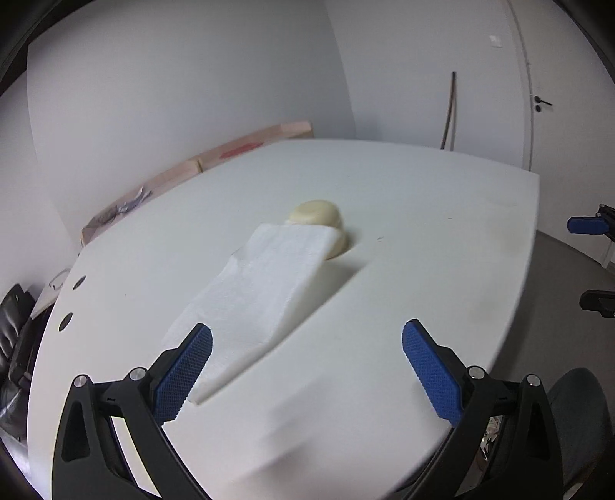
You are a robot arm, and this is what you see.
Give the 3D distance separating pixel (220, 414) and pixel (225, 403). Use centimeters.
1.0 centimeters.
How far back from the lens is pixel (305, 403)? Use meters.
0.141 meters.
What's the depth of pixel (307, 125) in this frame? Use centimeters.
142.9 centimeters.
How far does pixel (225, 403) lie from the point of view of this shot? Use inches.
5.8 inches.
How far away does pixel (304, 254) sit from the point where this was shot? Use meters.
0.216 meters.
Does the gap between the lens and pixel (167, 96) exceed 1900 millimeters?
No.
